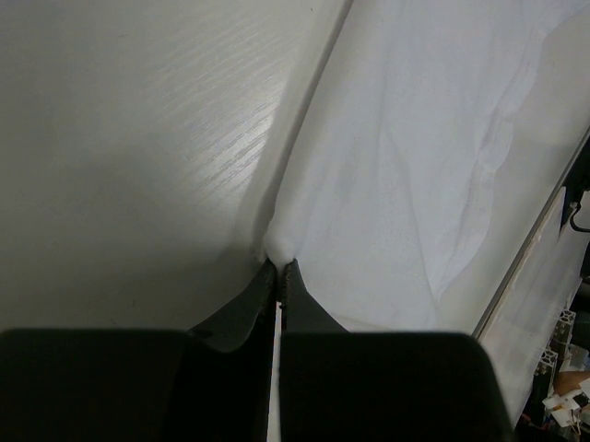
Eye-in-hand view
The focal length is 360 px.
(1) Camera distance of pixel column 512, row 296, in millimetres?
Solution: 437 millimetres
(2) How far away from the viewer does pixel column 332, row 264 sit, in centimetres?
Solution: 18 centimetres
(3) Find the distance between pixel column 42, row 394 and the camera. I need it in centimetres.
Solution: 3 centimetres
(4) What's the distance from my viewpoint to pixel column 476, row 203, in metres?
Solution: 0.29 metres
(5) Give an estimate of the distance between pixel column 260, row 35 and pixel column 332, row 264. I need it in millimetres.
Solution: 105 millimetres
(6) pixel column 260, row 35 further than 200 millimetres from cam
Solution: nope
